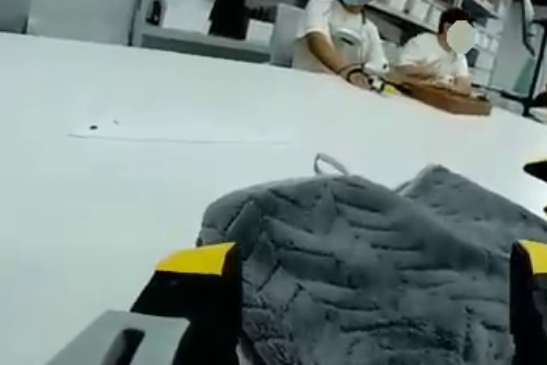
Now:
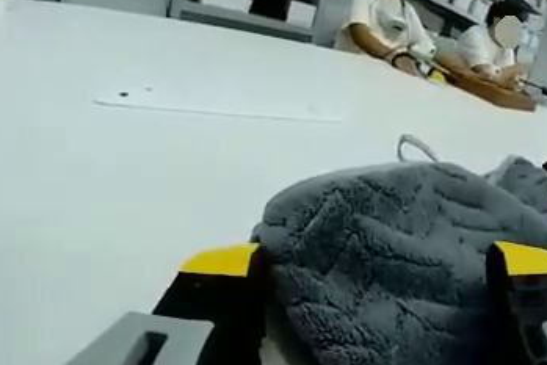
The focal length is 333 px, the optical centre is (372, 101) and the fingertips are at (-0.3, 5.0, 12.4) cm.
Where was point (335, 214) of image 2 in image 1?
[250, 217]
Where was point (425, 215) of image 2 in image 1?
[324, 217]
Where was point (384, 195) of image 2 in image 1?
[290, 202]
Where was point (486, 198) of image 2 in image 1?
[383, 203]
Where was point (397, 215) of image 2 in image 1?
[300, 217]
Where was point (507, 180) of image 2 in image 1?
[424, 187]
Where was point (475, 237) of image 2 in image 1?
[370, 235]
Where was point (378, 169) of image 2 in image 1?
[290, 182]
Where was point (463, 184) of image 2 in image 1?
[362, 192]
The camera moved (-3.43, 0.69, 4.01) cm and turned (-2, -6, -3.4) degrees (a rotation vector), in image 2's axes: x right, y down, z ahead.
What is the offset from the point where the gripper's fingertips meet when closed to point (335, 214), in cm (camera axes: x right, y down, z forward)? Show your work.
Match in image 1: (250, 217)
Lens distortion: too large to triangulate
Depth by eye ~ 11.9 cm
Right of the camera ~ -1.4 cm
Down from the camera ~ 4.2 cm
From the fingertips = (right, down, depth) - fingertips = (-1.4, 4.2, 11.9) - (-0.3, 5.0, 12.4) = (-1.1, -0.8, -0.5) cm
If I closed now, would that point be between the fingertips? yes
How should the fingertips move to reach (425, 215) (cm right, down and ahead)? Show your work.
Match in image 1: (324, 217)
Lens distortion: too large to triangulate
Depth by eye ~ 14.0 cm
Right of the camera ~ 2.4 cm
Down from the camera ~ 5.1 cm
From the fingertips = (right, down, depth) - fingertips = (2.4, 5.1, 14.0) - (-0.3, 5.0, 12.4) = (2.7, 0.1, 1.6) cm
If I closed now, would that point be between the fingertips? no
